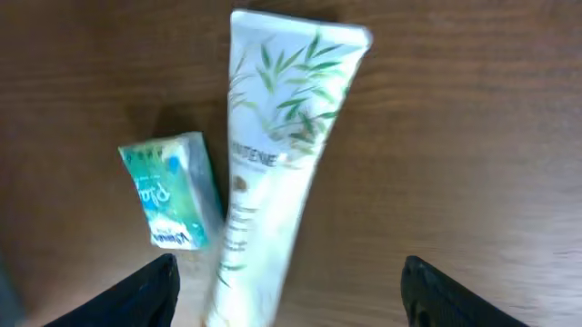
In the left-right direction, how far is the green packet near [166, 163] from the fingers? My estimate is 0.072 metres to the left.
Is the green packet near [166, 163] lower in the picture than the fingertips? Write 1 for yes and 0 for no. 0.
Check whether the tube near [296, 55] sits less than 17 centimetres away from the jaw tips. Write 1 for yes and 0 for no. 1
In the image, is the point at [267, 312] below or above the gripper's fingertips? The point at [267, 312] appears below the gripper's fingertips in the image.
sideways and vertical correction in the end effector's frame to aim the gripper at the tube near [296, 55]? You'd move 0.003 metres to the right and 0.059 metres up.
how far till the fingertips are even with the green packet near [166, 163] Approximately 0.086 metres.
